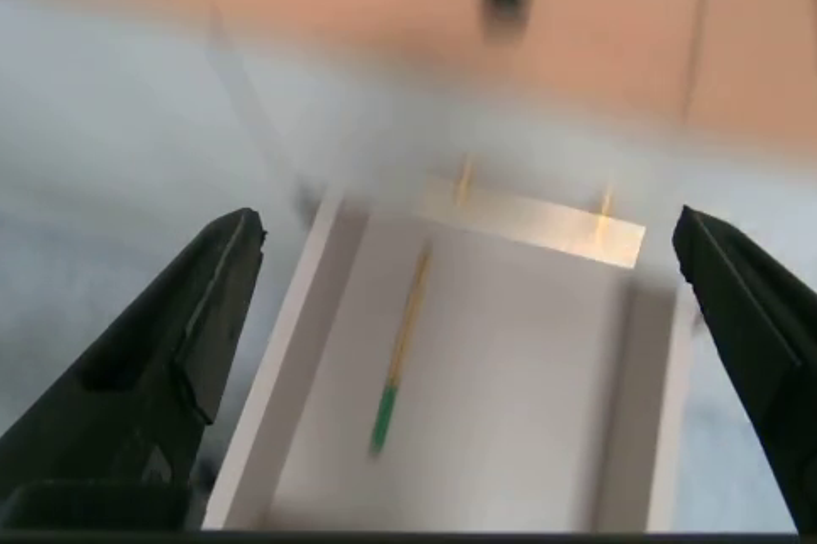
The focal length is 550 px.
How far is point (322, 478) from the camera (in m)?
0.59
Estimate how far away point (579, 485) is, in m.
0.58
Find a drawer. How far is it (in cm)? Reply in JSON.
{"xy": [531, 441], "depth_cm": 60.1}
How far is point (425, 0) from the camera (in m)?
0.27
